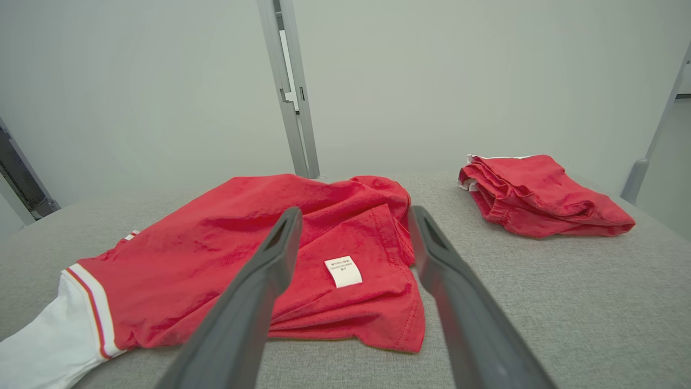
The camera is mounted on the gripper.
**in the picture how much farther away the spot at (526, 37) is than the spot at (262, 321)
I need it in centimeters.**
around 54.3 cm

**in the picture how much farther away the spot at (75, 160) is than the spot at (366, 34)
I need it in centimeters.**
around 23.1 cm

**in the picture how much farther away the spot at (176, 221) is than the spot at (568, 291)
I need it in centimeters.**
around 7.3 cm

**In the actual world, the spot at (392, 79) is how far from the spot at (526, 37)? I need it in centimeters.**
around 32.8 cm

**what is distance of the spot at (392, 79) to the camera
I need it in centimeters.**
around 68.1 cm

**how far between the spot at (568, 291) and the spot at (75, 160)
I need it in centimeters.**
around 130.1 cm

